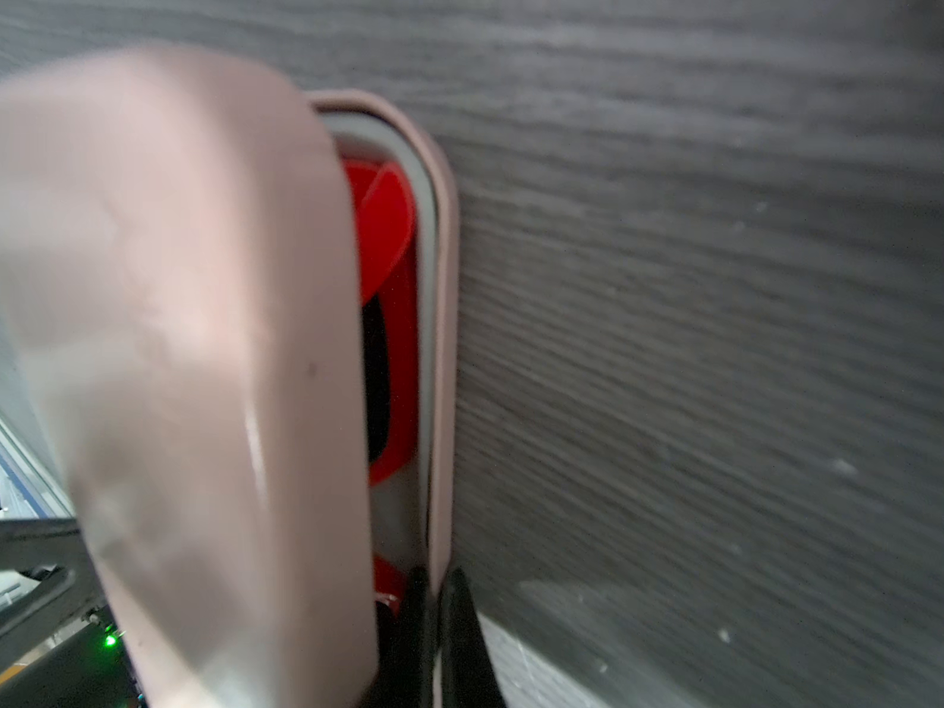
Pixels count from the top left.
Where do I need to move, side to side and up and down, to be pointing at the lid @ (173, 340)? left: 0.035 metres, up: 0.067 metres
